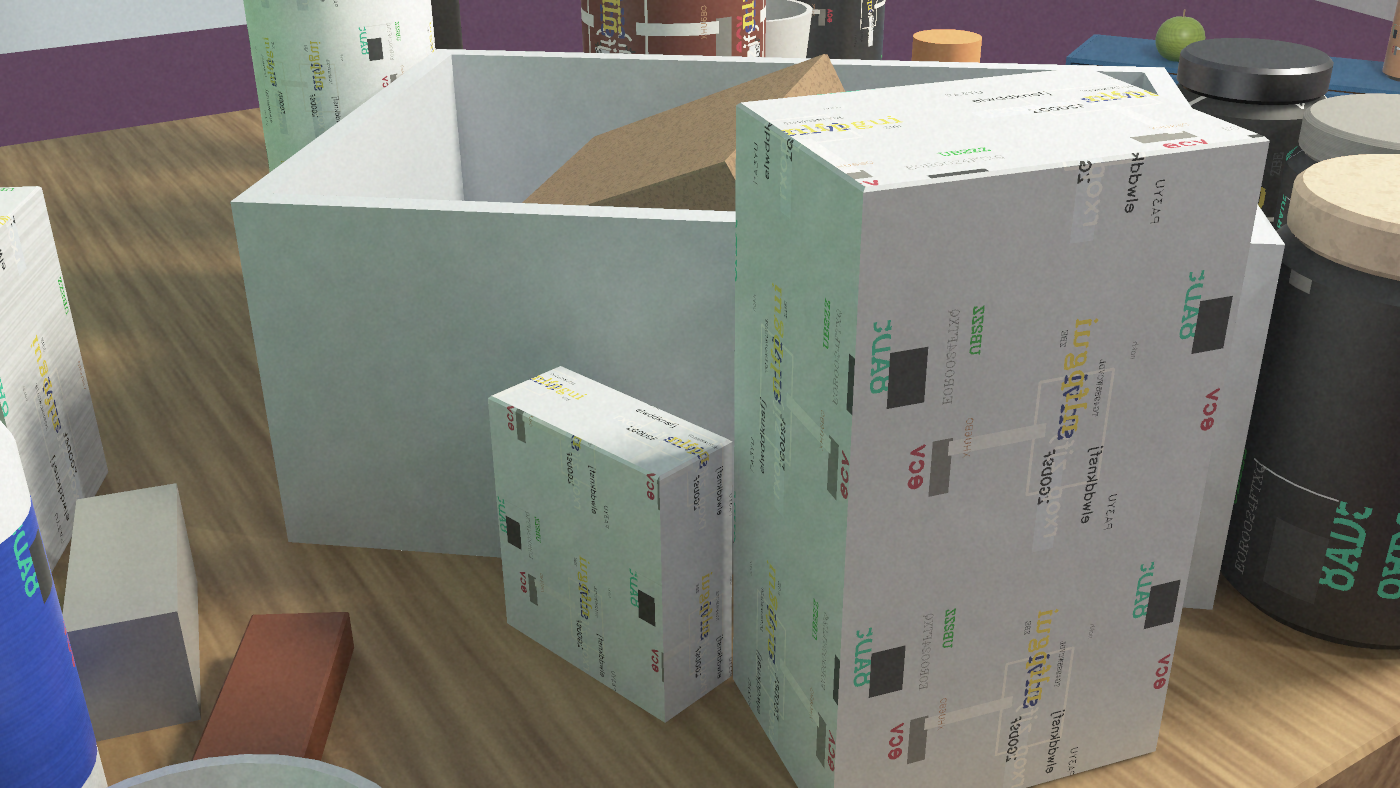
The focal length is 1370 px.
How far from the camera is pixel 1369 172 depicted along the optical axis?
0.390m

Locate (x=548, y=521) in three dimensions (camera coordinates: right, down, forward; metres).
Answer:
(-0.042, 0.036, 0.382)

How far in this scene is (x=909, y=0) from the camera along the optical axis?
493.6cm

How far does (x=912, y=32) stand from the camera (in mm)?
4463

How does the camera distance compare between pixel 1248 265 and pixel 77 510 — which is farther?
pixel 77 510

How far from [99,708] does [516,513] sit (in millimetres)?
123

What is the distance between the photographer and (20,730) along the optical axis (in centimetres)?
31.4

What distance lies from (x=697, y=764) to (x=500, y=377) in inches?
5.24

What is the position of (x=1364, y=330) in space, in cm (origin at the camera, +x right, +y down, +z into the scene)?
(17.6, -1.7, 36.2)

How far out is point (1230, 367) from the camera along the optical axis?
1.266 ft

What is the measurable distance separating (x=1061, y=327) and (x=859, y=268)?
0.173 feet

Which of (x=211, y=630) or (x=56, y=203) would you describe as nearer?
(x=211, y=630)

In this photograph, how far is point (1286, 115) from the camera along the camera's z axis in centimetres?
56.4

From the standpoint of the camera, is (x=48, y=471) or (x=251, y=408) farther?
(x=251, y=408)

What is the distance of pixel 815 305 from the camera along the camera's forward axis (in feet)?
0.956

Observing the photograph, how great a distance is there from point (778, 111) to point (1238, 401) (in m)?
0.172

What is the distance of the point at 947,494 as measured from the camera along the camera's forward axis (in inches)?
11.83
